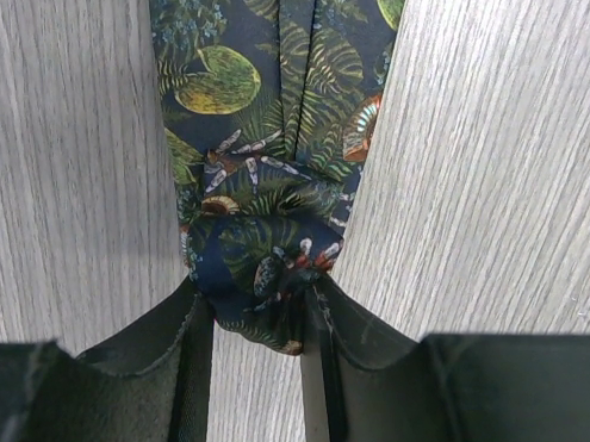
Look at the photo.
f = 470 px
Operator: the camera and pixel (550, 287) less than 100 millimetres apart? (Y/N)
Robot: N
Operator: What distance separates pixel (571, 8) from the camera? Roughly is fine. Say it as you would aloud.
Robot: One hundred twenty-seven millimetres
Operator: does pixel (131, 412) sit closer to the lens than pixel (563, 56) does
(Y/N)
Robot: Y
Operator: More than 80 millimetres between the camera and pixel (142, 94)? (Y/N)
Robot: Y
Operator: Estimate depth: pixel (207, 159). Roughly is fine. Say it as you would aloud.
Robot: One hundred twenty-eight millimetres
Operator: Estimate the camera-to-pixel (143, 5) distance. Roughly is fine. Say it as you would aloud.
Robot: One hundred nineteen millimetres
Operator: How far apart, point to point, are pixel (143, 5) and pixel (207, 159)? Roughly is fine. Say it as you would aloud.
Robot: Forty-three millimetres
